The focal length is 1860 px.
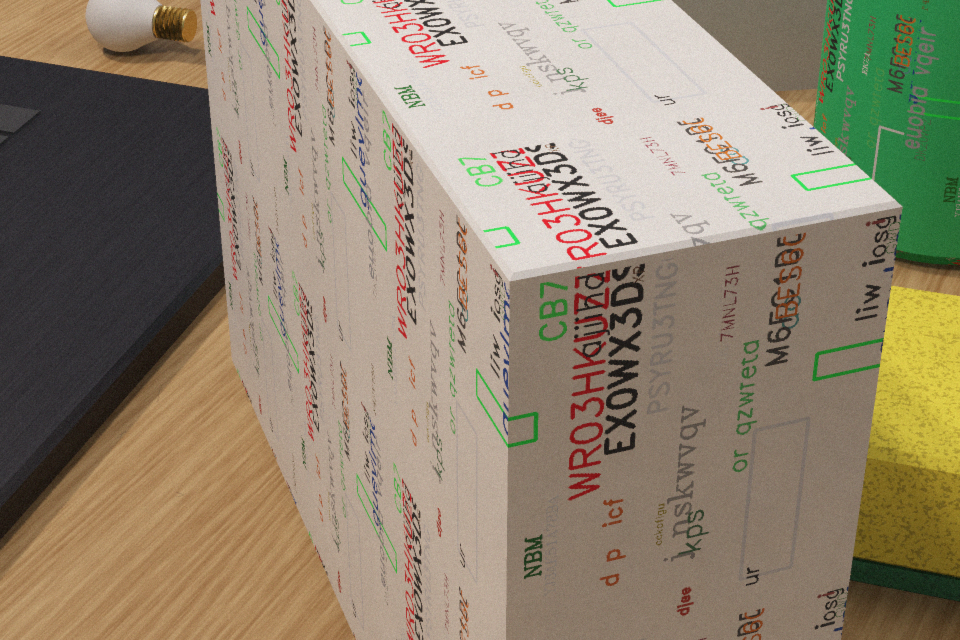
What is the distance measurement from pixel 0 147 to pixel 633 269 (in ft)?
1.182

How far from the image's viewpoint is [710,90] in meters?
0.300

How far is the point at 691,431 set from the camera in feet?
0.914

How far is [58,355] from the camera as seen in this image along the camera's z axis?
0.477 metres

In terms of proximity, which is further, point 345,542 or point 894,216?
point 345,542

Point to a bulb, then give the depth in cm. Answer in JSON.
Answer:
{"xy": [137, 23], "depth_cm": 64.6}

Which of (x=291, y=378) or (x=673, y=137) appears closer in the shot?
(x=673, y=137)

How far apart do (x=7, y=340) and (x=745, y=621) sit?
24.8 centimetres

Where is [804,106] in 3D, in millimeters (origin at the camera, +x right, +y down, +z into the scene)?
(109, -72, 624)

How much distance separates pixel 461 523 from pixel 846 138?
267 mm

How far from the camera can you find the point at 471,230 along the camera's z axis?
26.5 centimetres

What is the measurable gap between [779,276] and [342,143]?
9.5 cm

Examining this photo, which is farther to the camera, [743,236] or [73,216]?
[73,216]

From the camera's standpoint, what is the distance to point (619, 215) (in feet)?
0.873

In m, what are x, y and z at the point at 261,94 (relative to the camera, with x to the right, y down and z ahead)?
(-0.046, -0.047, 0.391)

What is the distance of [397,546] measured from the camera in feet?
1.141

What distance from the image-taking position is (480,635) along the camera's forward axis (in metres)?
0.302

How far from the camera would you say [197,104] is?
59.8cm
